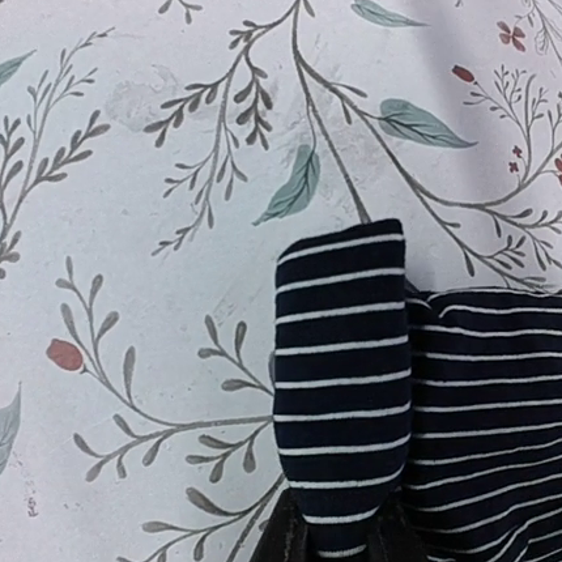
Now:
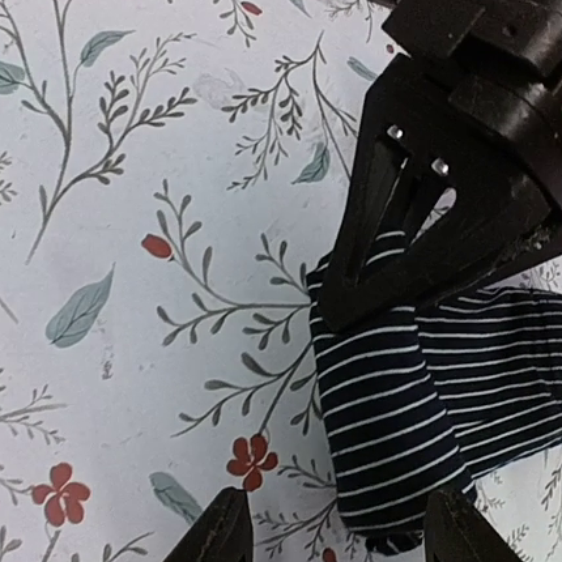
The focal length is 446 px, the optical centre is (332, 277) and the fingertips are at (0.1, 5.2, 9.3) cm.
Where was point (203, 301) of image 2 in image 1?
[128, 423]
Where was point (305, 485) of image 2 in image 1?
out of view
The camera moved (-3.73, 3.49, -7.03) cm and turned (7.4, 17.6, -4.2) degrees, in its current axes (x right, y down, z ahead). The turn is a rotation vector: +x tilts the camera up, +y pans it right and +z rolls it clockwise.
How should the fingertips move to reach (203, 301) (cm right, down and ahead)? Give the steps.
In image 1: (128, 423)
Lens distortion: large, but it mostly cancels out here
Corrected for the turn = (128, 423) rotated by (-7.4, -17.6, 4.2) degrees = (-110, 509)
Disparity in x = -110 - 203 = -313 px
Pixels from centre = -110 - 332 = -442 px
Depth = (focal length * move right - pixels from centre * move ahead) / disparity = (446 * (-3.73) - (-442) * (-7.03)) / (-313) = (-1663.58 - 3107.26) / (-313) = -4770.84 / (-313) = 15.2 cm
Right of the camera = (x - centre x) * depth / focal length = (203 - 332) * 15.2 / 446 = -4.4 cm
Down from the camera = (y - centre y) * depth / focal length = (301 - 277) * 15.2 / 446 = 0.8 cm
Offset = (right, down, depth) - fingertips = (-4.4, 0.8, 15.2) - (0.1, 5.2, 9.3) = (-4.5, -4.4, 5.9) cm
Is that point where the fingertips would close? no
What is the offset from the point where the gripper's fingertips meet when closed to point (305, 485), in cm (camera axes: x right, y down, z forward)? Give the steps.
In image 1: out of view, so can't triangulate
Depth by eye ≈ 14.4 cm
Right of the camera ≈ -1.0 cm
Down from the camera ≈ 7.3 cm
Offset = (right, down, depth) - fingertips = (-1.0, 7.3, 14.4) - (0.1, 5.2, 9.3) = (-1.1, 2.1, 5.1) cm
Is that point where the fingertips would close? no
